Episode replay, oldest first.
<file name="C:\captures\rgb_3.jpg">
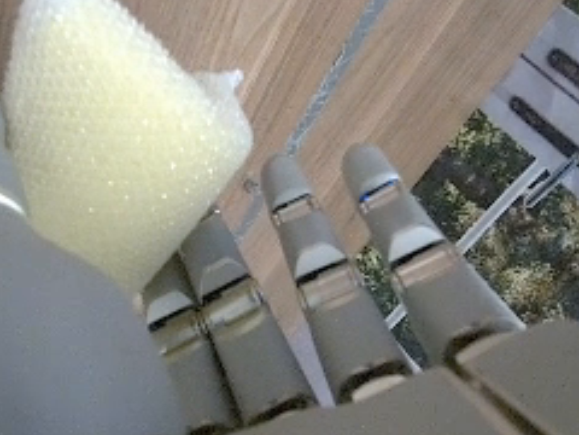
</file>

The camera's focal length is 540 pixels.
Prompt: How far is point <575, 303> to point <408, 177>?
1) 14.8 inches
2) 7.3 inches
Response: 2

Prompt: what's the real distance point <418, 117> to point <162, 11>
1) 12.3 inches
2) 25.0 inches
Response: 1

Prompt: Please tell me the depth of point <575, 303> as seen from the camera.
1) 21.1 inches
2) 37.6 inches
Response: 1

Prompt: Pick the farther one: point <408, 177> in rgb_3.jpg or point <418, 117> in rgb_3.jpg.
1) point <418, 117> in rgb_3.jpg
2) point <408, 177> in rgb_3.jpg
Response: 2

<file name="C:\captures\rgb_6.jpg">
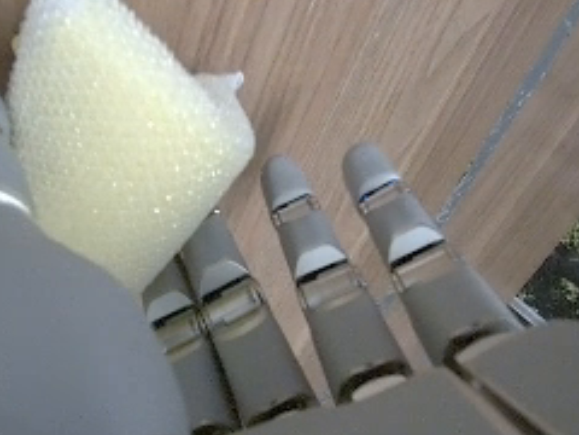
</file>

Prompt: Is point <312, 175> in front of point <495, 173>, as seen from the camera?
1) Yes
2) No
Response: 1

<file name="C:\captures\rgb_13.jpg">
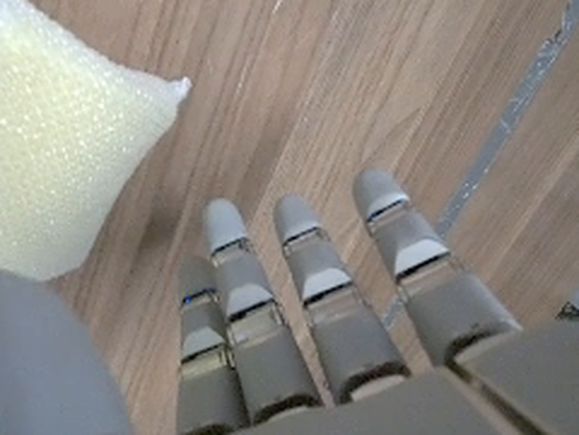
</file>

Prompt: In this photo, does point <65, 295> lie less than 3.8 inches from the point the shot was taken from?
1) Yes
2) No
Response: 2

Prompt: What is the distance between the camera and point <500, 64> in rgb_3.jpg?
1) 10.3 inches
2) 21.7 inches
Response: 2

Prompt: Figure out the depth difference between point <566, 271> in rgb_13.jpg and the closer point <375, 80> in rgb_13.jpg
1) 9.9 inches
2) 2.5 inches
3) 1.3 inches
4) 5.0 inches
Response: 1

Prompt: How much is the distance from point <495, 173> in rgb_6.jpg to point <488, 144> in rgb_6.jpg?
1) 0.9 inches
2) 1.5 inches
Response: 2

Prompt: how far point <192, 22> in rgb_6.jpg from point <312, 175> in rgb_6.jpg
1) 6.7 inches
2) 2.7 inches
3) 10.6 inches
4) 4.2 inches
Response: 4

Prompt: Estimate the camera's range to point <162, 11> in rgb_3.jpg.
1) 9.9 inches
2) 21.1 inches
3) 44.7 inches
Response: 1

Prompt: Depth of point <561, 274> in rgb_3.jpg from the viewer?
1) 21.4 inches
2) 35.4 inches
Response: 1

